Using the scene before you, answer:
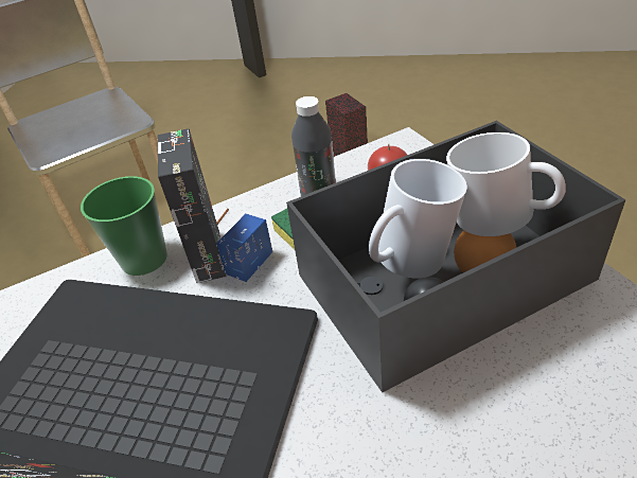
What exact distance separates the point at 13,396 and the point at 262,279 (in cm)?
30.6

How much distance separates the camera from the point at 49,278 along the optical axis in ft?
2.480

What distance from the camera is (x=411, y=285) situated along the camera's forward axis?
24.00 inches

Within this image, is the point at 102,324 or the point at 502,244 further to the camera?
the point at 102,324

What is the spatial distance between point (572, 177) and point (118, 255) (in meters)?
0.559

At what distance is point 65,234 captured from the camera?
228.2 centimetres

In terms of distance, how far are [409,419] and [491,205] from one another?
0.239m

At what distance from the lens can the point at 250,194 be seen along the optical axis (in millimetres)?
852

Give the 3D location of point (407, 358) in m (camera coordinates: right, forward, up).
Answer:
(0.089, 0.556, -0.120)

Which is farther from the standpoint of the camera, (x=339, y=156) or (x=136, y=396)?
(x=339, y=156)

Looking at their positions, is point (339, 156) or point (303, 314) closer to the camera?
point (303, 314)

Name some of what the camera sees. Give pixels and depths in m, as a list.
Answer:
- laptop [141,395]: 0.585 m
- bottle [312,147]: 0.754 m
- mug [502,189]: 0.579 m
- cup [130,231]: 0.681 m

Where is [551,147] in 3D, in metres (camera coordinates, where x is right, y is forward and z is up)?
(1.005, 2.389, 0.393)

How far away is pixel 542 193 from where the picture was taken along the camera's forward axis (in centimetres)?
68.1

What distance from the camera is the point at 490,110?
8.745 feet

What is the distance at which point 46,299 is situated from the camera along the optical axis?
0.726 meters

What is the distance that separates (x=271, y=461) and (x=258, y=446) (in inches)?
0.75

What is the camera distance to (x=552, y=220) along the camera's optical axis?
2.237ft
